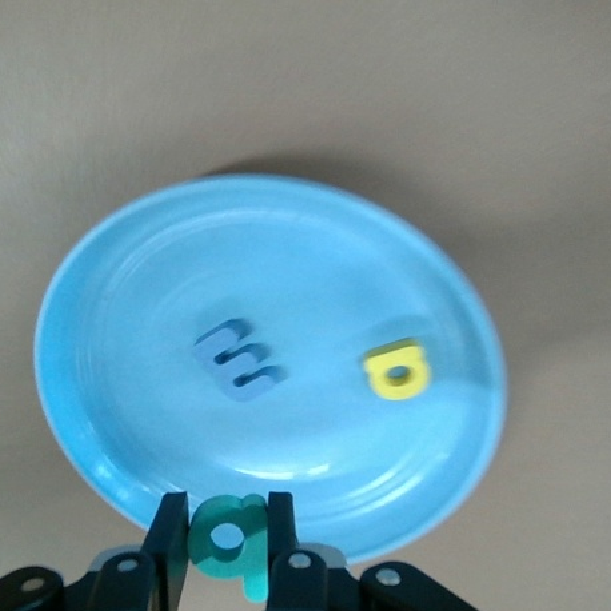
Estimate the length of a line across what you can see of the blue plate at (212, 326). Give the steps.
Physical span ≈ 19.2 cm
Opposite edges: (39, 323), (505, 400)
Apparent span = sqrt((505 - 39)^2 + (400 - 323)^2) = 472 px
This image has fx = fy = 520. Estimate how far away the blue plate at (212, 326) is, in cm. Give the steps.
Distance = focal length * physical span / apparent span = 520 * 19.2 / 472 = 21.2 cm
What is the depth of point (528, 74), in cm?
17.0
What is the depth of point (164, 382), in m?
0.245
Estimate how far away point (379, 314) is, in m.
0.213
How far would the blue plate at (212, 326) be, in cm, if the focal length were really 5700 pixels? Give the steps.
Distance = focal length * physical span / apparent span = 5700 * 19.2 / 472 = 231.9 cm
